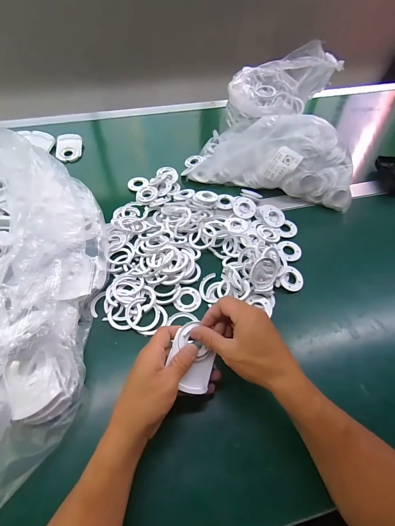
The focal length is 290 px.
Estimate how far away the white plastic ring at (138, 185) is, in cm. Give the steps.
Endpoints: (128, 189), (146, 178)
Physical span ≈ 4.5 cm
Apparent span = sqrt((146 - 128)^2 + (189 - 178)^2) = 21 px
Distance from the camera = focal length * physical span / apparent span = 290 * 4.5 / 21 = 62.1 cm
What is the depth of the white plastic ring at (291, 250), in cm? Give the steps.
Endpoints: (278, 251), (301, 251)
Physical span ≈ 4.3 cm
Apparent span = 301 - 278 = 23 px
Distance from the camera = focal length * physical span / apparent span = 290 * 4.3 / 23 = 54.2 cm
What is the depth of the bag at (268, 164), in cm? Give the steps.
Endpoints: (187, 172), (350, 205)
Physical span ≈ 34.4 cm
Apparent span = sqrt((350 - 187)^2 + (205 - 172)^2) = 166 px
Distance from the camera = focal length * physical span / apparent span = 290 * 34.4 / 166 = 60.1 cm
